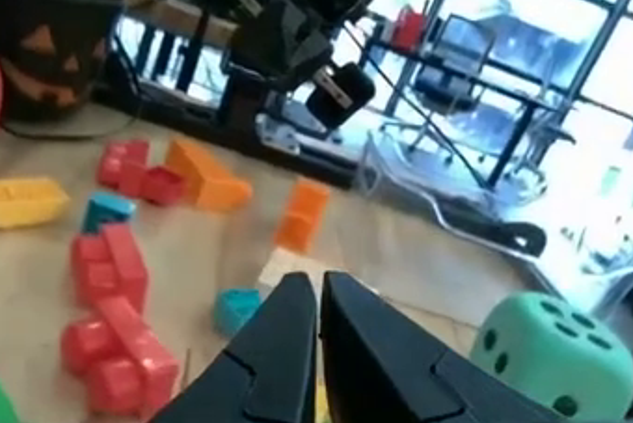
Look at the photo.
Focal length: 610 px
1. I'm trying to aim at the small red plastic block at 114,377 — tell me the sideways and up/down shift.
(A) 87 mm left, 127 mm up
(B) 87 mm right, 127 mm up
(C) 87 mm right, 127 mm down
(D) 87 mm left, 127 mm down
(D)
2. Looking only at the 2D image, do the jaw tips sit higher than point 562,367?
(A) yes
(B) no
(A)
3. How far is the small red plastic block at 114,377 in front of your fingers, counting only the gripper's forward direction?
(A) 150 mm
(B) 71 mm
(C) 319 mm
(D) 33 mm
(A)
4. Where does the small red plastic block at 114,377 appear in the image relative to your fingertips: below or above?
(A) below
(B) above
(A)
